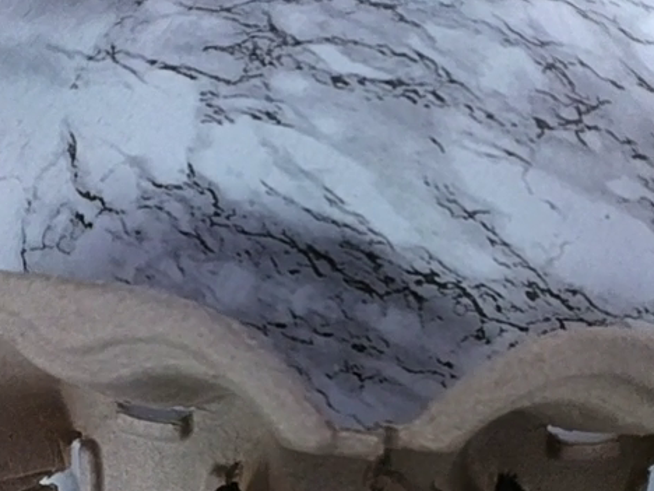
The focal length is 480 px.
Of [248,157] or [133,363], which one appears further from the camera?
[248,157]

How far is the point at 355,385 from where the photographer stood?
111 millimetres

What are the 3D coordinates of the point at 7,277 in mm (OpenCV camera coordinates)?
(-60, 5, 77)

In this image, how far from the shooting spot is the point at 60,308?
0.074 m

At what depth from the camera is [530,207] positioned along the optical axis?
0.114 meters

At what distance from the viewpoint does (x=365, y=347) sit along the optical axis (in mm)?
112

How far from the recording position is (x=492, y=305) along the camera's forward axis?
112 millimetres

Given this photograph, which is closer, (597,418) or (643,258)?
(597,418)

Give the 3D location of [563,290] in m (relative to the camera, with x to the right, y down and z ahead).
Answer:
(0.059, 0.011, 0.111)

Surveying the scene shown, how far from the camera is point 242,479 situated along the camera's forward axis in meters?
0.103

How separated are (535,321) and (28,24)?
17.8cm

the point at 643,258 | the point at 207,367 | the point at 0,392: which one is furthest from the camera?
the point at 643,258

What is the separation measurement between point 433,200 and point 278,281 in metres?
0.042

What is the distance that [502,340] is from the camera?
11.1 cm

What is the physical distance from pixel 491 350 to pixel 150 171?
97 mm

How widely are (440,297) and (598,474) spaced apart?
0.064 metres

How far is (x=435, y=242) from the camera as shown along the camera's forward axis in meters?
0.114

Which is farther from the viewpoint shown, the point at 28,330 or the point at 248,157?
the point at 248,157

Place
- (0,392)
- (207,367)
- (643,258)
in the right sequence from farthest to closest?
1. (643,258)
2. (0,392)
3. (207,367)

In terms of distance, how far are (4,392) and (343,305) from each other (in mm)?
84

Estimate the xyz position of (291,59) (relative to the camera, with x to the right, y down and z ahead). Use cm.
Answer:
(-1.0, -4.9, 12.1)

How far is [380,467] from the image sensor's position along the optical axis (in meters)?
0.071

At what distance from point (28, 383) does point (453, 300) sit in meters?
0.104
